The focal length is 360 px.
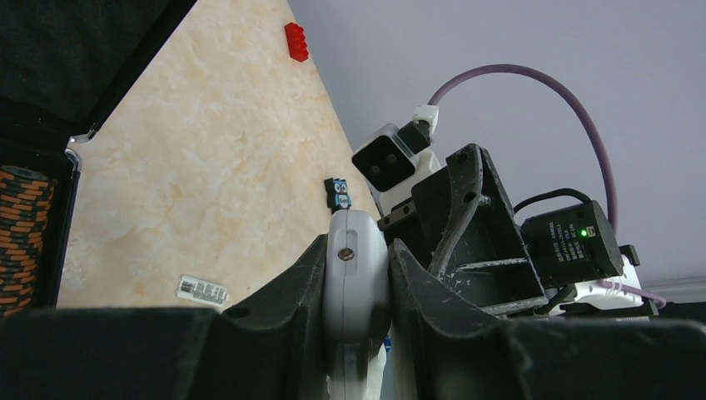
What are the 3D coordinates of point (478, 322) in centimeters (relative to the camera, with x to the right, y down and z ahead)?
(2.3, 2.4, 7.0)

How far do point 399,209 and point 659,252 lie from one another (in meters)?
0.697

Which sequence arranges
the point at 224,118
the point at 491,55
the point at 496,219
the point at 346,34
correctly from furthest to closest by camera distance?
the point at 346,34, the point at 491,55, the point at 224,118, the point at 496,219

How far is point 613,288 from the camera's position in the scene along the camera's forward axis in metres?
0.406

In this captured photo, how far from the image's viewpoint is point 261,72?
0.586m

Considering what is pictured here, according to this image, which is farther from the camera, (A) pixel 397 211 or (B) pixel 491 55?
(B) pixel 491 55

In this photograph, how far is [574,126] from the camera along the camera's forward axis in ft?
2.145

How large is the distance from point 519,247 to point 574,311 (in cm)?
38.7

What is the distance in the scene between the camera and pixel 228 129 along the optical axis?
19.53 inches

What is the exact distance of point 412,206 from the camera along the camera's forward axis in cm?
26.6

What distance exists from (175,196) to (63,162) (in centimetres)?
12.4

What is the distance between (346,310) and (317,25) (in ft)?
2.521

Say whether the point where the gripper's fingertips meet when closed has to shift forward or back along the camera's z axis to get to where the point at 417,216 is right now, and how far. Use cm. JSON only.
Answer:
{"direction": "forward", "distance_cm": 11.2}

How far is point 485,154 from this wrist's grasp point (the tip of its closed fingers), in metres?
0.122

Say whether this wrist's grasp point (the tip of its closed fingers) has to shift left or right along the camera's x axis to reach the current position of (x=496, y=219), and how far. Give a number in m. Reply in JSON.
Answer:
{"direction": "right", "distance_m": 0.081}

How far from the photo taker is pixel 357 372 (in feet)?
0.353

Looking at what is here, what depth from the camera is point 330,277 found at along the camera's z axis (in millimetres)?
108

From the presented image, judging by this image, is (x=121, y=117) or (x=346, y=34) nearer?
(x=121, y=117)

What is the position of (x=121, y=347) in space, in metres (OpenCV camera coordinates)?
(-0.021, 0.013, 0.032)

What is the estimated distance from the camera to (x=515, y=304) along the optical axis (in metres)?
0.185

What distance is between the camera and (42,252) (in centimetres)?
27.1

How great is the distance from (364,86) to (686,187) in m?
0.629

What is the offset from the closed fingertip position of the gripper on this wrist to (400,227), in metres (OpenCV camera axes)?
(0.032, 0.001, 0.128)

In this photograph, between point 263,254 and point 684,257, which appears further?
point 684,257

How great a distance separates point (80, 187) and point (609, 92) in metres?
0.767

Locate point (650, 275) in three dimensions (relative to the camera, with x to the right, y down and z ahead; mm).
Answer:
(587, 152, 715)

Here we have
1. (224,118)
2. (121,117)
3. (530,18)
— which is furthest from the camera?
(530,18)
